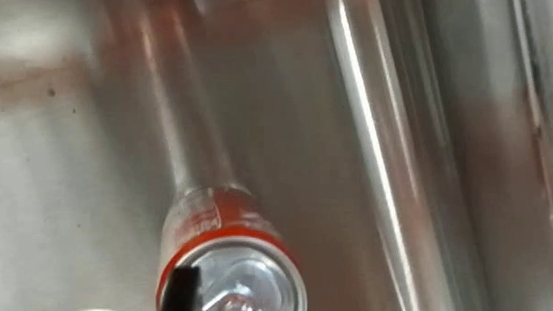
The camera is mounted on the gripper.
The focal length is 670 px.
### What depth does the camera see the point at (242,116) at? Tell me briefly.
Depth: 28.7 centimeters.

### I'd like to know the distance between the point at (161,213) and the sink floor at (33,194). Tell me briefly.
Around 5.5 centimeters.

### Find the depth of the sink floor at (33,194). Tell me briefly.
Roughly 28.2 centimeters.

